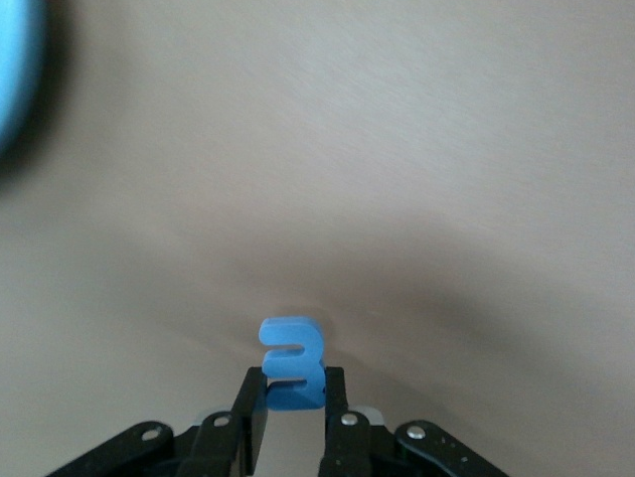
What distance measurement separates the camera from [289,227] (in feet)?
0.609

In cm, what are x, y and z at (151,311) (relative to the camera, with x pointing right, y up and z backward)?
(-8.8, -3.9, -20.5)

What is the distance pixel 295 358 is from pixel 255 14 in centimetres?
15.0

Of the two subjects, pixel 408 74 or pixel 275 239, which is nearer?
pixel 408 74

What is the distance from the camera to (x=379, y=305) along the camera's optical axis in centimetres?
18.2

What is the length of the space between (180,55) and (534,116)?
160mm

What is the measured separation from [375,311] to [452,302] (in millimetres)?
35

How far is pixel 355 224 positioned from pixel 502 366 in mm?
93

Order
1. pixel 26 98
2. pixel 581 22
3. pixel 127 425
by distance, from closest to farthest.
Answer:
pixel 581 22, pixel 26 98, pixel 127 425

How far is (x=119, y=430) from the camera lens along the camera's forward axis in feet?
0.720

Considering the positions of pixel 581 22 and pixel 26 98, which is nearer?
pixel 581 22

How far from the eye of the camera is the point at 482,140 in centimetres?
16.5

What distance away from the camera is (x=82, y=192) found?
20.3cm

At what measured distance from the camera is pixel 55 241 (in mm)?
210

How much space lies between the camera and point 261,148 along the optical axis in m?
0.183

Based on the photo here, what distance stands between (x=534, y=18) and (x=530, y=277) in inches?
4.17

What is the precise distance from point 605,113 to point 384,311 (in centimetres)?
12.2

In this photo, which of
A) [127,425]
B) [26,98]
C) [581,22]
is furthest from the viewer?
[127,425]

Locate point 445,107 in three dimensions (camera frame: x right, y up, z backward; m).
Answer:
(0.054, 0.056, -0.166)

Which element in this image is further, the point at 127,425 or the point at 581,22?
the point at 127,425

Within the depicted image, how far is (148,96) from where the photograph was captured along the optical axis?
189 millimetres

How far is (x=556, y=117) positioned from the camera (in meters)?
0.158

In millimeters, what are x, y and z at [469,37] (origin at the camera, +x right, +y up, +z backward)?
(63, 83, -161)
